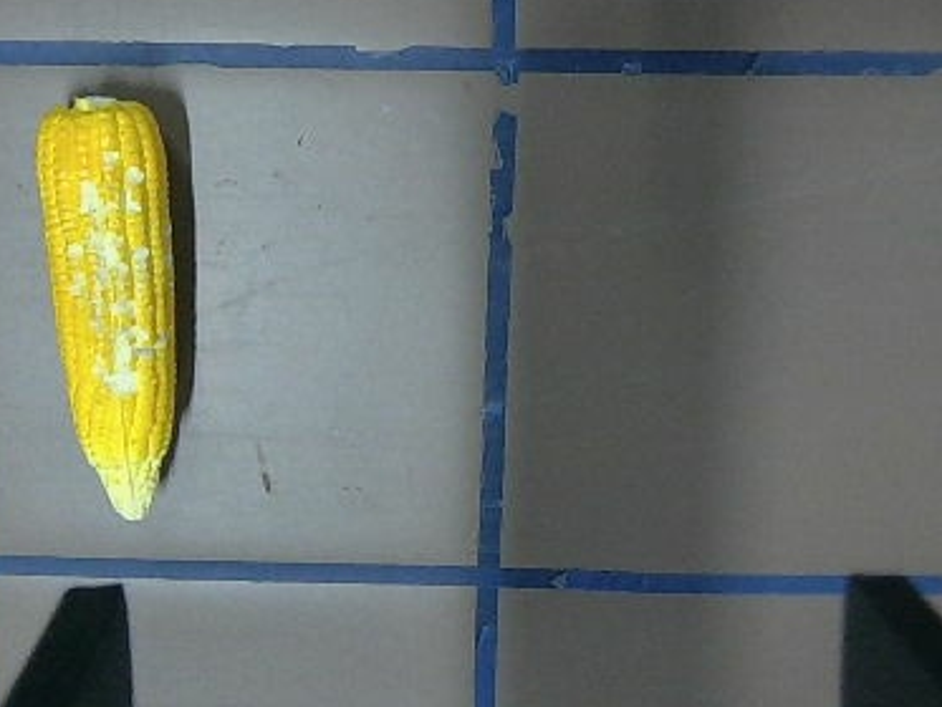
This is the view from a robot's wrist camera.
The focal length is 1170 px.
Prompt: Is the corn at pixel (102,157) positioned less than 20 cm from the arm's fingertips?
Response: No.

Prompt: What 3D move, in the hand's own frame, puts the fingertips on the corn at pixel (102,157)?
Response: 12.4 cm left; 3.6 cm up; 29.7 cm forward.

